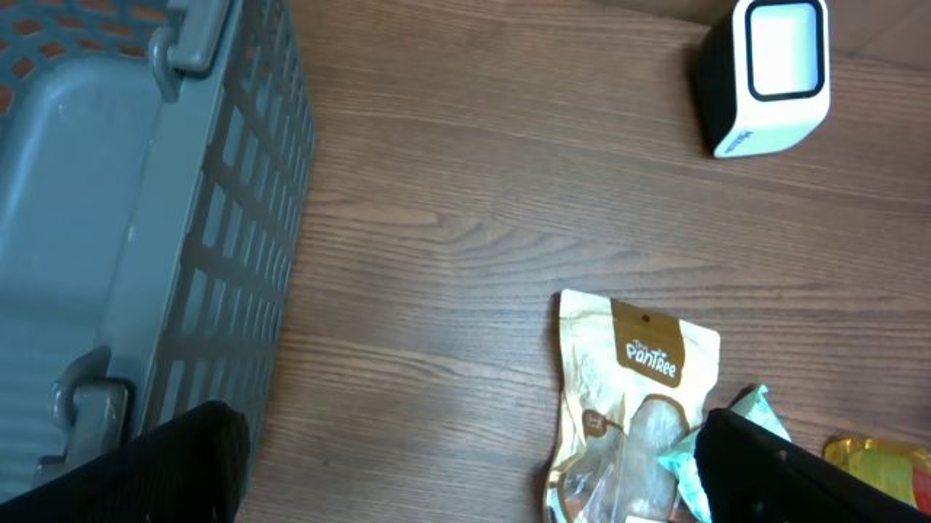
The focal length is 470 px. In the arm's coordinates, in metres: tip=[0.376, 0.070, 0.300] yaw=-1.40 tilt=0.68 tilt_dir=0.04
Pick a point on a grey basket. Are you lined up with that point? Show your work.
Grey basket: at (153, 297)
Going straight down, the gripper lands at: (428, 383)
Offset right in the image ≈ -0.092 m
Offset up in the image ≈ 0.033 m
Image right, in the arm's axes = (cos(yaw), sin(yaw)) = (cos(-1.40), sin(-1.40)) = (0.170, -0.985)
Image up, in the arm's axes = (-sin(yaw), cos(yaw)) = (0.985, 0.170)
Move = offset right × image right + offset up × image up = -0.092 × (0.170, -0.985) + 0.033 × (0.985, 0.170) = (0.017, 0.096) m
Target = tip + move = (0.376, 0.070) + (0.017, 0.096) = (0.393, 0.166) m
Distance to move = √(0.017² + 0.096²) = 0.097 m
Lined up (within 0.02 m)? 0.097 ≥ 0.02, so no
